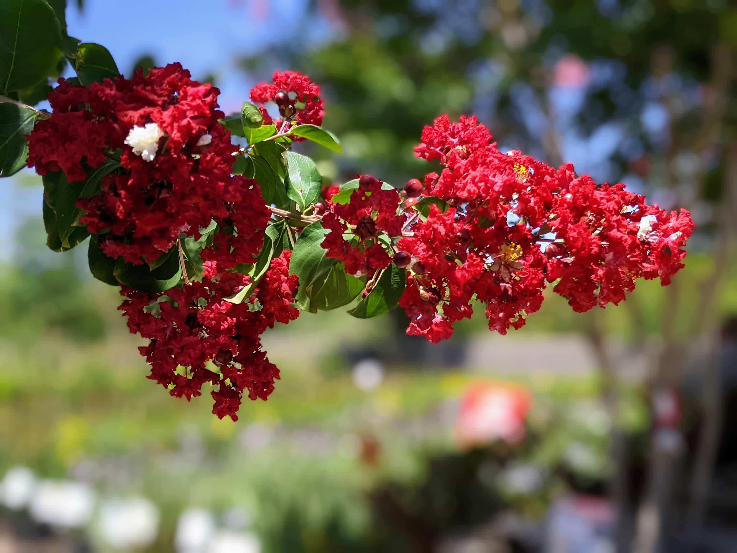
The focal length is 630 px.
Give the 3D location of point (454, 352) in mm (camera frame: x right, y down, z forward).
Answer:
(1729, 1525, 12594)

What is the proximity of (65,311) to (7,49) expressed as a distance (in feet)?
50.5

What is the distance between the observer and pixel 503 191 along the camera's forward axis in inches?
21.6

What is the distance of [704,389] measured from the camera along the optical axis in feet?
13.3

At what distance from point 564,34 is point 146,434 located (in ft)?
15.1

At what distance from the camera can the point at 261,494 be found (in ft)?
11.0

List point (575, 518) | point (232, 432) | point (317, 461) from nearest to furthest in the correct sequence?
point (575, 518), point (317, 461), point (232, 432)

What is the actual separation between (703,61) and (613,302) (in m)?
2.94

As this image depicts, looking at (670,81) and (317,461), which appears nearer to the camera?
(670,81)

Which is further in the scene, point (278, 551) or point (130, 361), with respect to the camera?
point (130, 361)

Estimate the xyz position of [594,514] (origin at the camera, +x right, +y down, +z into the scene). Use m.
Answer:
(1.44, 1.52, 4.00)

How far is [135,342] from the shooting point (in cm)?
898

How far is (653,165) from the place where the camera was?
326cm

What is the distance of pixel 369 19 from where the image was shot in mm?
4949

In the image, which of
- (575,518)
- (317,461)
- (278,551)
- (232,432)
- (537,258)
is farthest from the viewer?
(232,432)

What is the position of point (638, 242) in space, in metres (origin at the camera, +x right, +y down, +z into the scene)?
(0.25, -0.03, 0.58)

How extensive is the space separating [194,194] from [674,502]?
4.42m

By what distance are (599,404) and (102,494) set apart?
4.48 metres

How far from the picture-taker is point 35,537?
3859 mm

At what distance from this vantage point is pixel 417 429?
5.66 m

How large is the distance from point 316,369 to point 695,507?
26.0 ft

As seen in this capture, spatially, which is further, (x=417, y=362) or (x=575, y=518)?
(x=417, y=362)

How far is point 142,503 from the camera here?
3.17 metres
